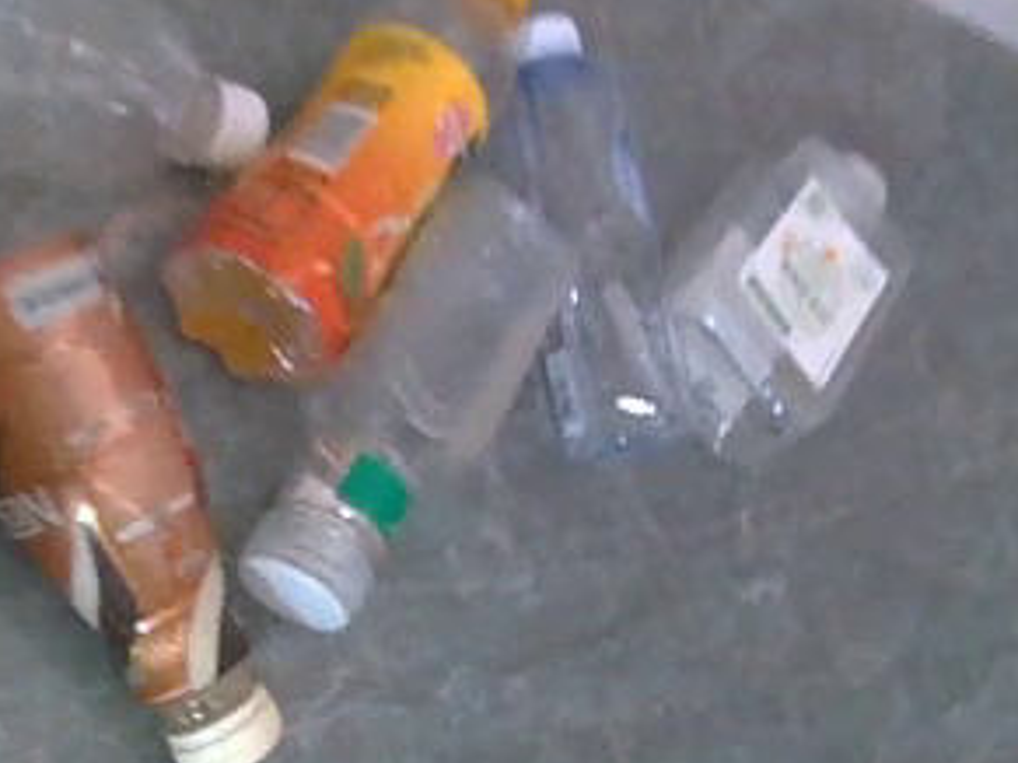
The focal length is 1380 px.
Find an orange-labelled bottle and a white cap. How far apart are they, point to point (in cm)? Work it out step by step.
Orange-labelled bottle: at (274, 278), depth ≈ 42.3 cm
White cap: at (215, 750), depth ≈ 39.6 cm
Offset in the image plane ≈ 13.6 cm
Depth offset = 42.3 - 39.6 = 2.7 cm
Straight-line distance = √(offset in the image plane² + depth offset²) = √(13.6² + 2.7²) = 13.9 cm
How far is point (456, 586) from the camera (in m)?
0.496
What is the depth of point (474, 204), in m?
0.495
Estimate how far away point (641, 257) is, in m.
0.539
